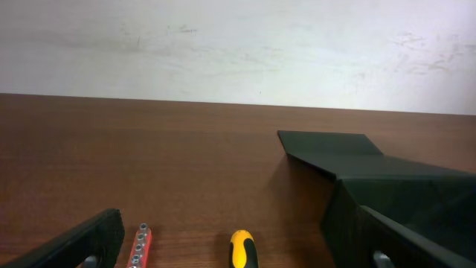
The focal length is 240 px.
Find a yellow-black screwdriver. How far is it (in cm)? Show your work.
Position in the image: (243, 254)
Edges: (230, 249), (255, 249)
Span in the image = 255 - 230 = 25 px
Physical span ≈ 2.6 cm
Depth = focal length · physical span / span in the image = 240 · 2.6 / 25 = 25.0 cm
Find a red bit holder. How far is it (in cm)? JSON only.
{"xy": [143, 241], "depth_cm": 25.3}
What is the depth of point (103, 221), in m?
0.08
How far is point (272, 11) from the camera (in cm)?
53.6
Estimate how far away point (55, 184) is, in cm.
33.1
